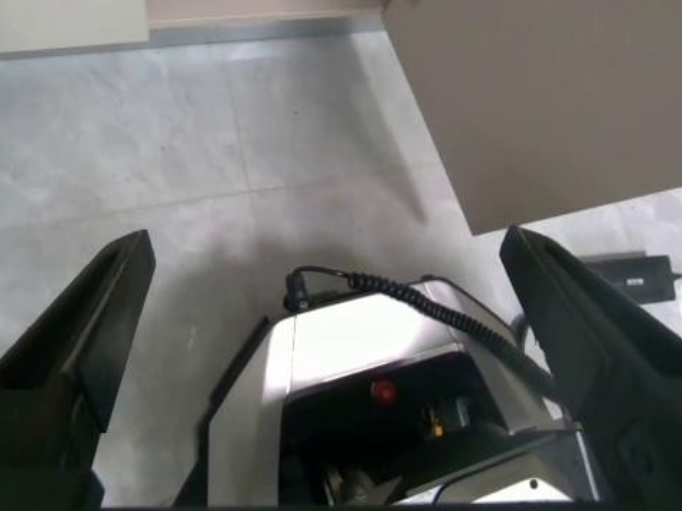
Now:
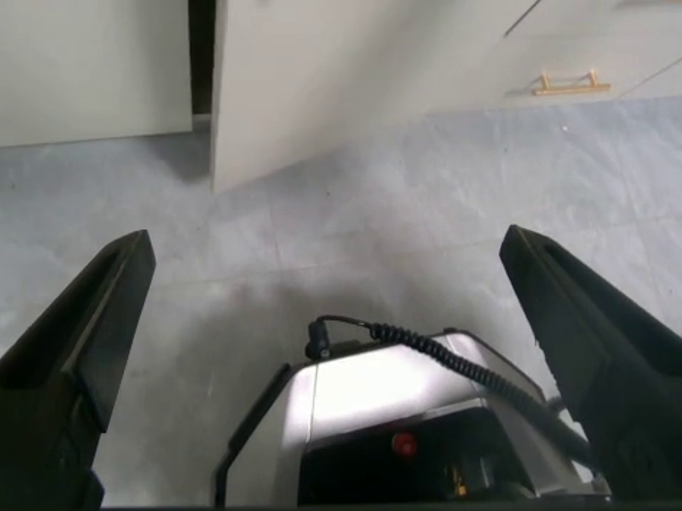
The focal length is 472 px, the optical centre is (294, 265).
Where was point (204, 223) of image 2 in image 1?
[168, 142]
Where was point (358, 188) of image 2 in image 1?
[326, 105]
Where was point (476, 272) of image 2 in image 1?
[446, 190]
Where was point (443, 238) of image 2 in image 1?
[413, 157]
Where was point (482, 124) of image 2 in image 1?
hidden
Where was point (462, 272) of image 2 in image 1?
[432, 190]
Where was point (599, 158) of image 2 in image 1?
hidden
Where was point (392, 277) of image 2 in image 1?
[363, 197]
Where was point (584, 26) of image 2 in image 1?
out of view
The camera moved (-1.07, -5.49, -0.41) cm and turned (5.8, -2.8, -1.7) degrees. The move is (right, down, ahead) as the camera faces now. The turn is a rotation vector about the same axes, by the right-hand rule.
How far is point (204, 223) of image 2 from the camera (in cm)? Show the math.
Match in image 1: (168, 142)
Lens distortion: small
Without the rotation = (168, 142) rotated by (-5.8, 2.8, 1.7) degrees = (198, 190)
Parallax in y = 190 − 223 = -33 px
Pixels from centre = 190 − 265 = -75 px
Depth = (focal length × move down − pixels from centre × move ahead) / parallax = (472 × (-5.49) − (-75) × (-0.41)) / (-33) = (-2591.28 − 30.75) / (-33) = -2622.03 / (-33) = 79.5 cm
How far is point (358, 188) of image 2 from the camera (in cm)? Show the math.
Match in image 1: (326, 105)
Lens distortion: small
Without the rotation = (326, 105) rotated by (-5.8, 2.8, 1.7) degrees = (352, 157)
Parallax in y = 157 − 188 = -31 px
Pixels from centre = 157 − 265 = -108 px
Depth = (focal length × move down − pixels from centre × move ahead) / parallax = (472 × (-5.49) − (-108) × (-0.41)) / (-31) = (-2591.28 − 44.28) / (-31) = -2635.56 / (-31) = 85.0 cm
